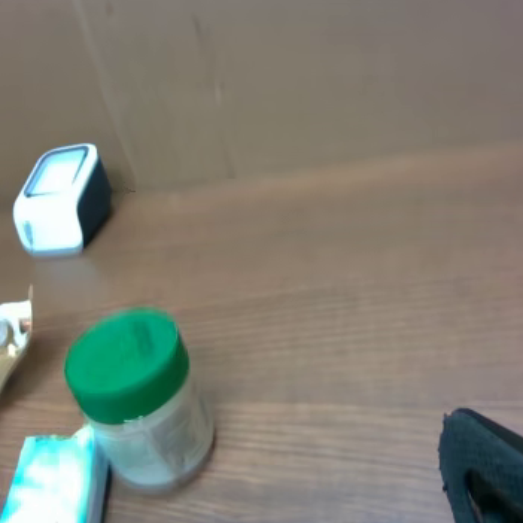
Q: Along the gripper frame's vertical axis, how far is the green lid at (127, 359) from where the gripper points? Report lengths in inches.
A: down 3.3 inches
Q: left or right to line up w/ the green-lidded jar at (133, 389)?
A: left
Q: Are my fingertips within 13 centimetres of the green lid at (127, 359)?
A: no
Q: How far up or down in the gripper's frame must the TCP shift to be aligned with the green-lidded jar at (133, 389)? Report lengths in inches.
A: down 3.5 inches
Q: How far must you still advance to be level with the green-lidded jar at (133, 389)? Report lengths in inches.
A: 4.6 inches
